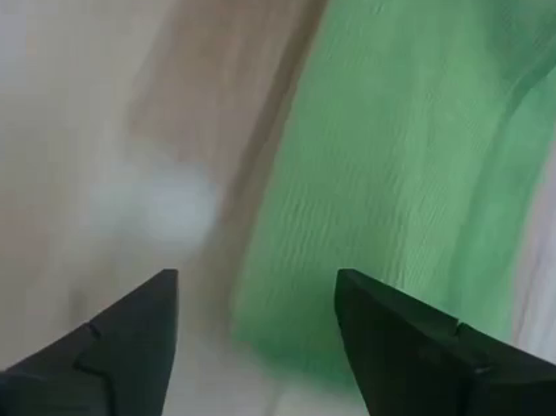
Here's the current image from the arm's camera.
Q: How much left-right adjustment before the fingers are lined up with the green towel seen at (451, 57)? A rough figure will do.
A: 9 cm right
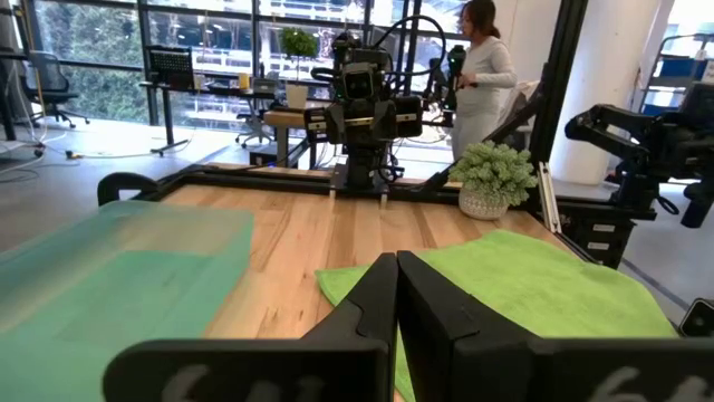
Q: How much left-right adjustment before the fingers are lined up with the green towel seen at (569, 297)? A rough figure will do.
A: 25 cm right
